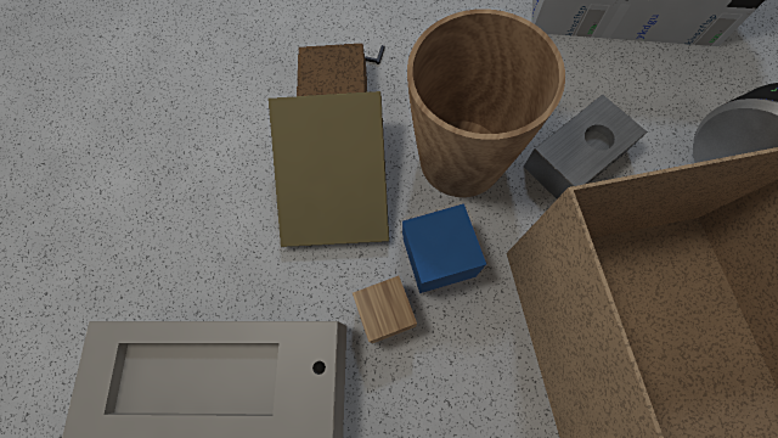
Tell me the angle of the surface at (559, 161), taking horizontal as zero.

1°

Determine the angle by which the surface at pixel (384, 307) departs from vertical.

90°

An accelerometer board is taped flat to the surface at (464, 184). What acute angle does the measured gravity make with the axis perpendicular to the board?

84°

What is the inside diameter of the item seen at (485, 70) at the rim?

7.8 cm

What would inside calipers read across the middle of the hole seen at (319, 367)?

0.8 cm

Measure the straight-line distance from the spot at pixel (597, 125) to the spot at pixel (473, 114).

8.8 cm

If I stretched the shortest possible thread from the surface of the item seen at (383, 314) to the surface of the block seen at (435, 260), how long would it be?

1.1 cm

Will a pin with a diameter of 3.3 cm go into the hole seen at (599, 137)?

No

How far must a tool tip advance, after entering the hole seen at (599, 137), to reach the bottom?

0.8 cm

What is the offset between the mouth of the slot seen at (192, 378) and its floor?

0.9 cm

